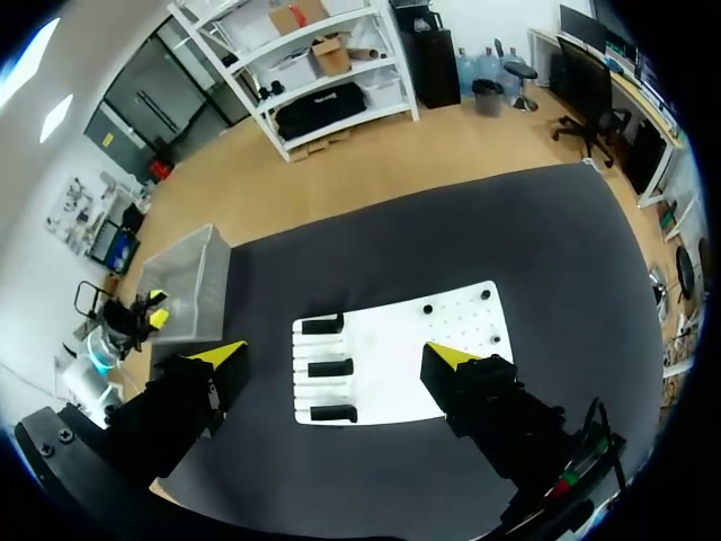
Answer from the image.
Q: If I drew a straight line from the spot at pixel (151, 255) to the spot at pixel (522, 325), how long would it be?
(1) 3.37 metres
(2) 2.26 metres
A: (1) 3.37 metres
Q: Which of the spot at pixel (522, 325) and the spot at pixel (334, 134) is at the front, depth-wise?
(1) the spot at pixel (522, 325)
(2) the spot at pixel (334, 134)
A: (1) the spot at pixel (522, 325)
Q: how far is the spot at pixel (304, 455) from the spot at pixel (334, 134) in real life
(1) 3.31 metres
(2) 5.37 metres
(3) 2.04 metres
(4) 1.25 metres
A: (3) 2.04 metres
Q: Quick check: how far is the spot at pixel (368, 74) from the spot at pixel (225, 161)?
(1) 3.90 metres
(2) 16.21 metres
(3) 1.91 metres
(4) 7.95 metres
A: (3) 1.91 metres
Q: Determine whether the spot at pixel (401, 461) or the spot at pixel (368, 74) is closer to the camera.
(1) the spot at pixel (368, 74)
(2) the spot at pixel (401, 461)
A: (2) the spot at pixel (401, 461)
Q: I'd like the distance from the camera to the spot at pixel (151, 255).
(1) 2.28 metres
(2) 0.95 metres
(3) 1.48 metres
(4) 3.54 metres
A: (1) 2.28 metres
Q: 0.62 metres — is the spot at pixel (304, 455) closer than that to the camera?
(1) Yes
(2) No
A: (1) Yes
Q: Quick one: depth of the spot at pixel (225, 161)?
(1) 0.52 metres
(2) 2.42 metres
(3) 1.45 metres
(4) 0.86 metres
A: (2) 2.42 metres
